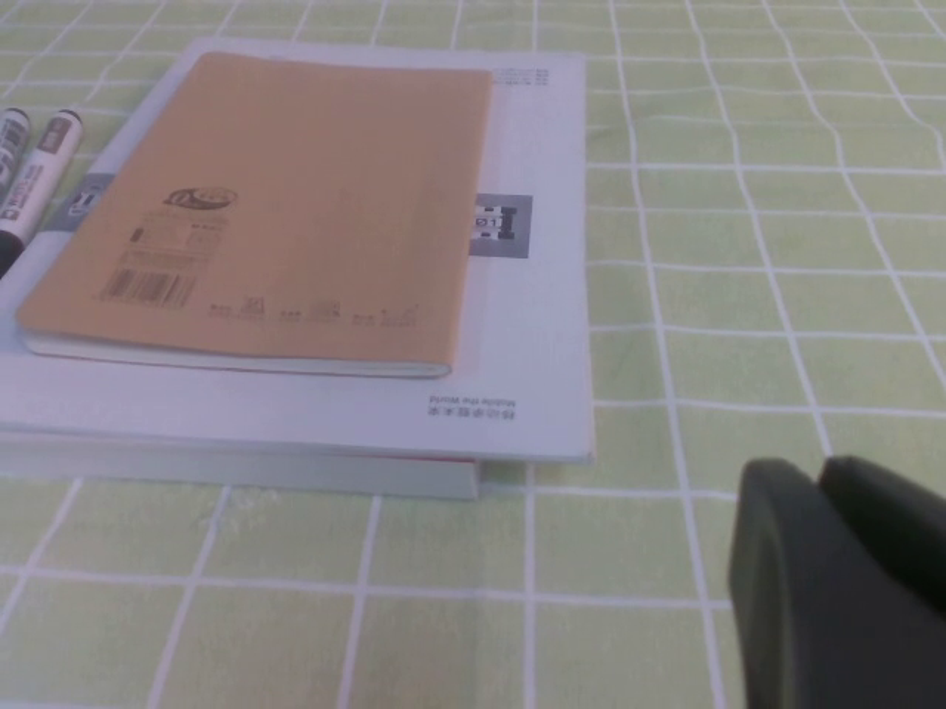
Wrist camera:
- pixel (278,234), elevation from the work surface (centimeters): 3
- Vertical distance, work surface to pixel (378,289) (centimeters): 3
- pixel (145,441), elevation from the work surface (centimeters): 2
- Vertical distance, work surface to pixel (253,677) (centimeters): 0
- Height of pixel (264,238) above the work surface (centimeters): 3
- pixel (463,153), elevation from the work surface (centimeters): 3
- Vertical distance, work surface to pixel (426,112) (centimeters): 3
